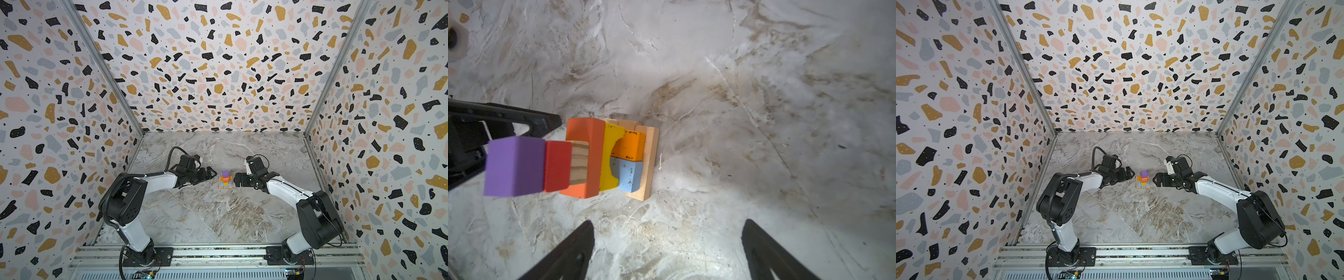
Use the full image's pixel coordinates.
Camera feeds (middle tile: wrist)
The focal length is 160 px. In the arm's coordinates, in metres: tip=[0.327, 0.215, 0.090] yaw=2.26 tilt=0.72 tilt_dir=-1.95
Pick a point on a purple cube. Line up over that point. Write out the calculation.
Purple cube: pixel (513, 165)
Where the gripper would land: (695, 203)
Error right in the picture ≈ -0.066 m
Error up in the picture ≈ 0.036 m
Picture right, in the arm's axes = (cos(yaw), sin(yaw)) = (cos(2.26), sin(2.26)) = (-0.636, 0.772)
Picture up, in the arm's axes = (-sin(yaw), cos(yaw)) = (-0.772, -0.636)
Move = error right · picture right + error up · picture up = -0.066 · (-0.636, 0.772) + 0.036 · (-0.772, -0.636) = (0.014, -0.074) m
Target = tip + move = (0.327, 0.215) + (0.014, -0.074) = (0.341, 0.141) m
Length of the move = √(0.014² + (-0.074)²) = 0.075 m
Lined up before moving (within 0.02 m)? 0.075 ≥ 0.02, so no
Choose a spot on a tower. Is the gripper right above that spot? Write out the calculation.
Tower: pixel (591, 155)
Where the gripper would land: (695, 203)
Error right in the picture ≈ -0.063 m
Error up in the picture ≈ 0.043 m
Picture right, in the arm's axes = (cos(yaw), sin(yaw)) = (cos(2.26), sin(2.26)) = (-0.636, 0.772)
Picture up, in the arm's axes = (-sin(yaw), cos(yaw)) = (-0.772, -0.636)
Move = error right · picture right + error up · picture up = -0.063 · (-0.636, 0.772) + 0.043 · (-0.772, -0.636) = (0.007, -0.076) m
Target = tip + move = (0.327, 0.215) + (0.007, -0.076) = (0.334, 0.139) m
Length of the move = √(0.007² + (-0.076)²) = 0.076 m
Lined up (within 0.02 m)? 0.076 ≥ 0.02, so no
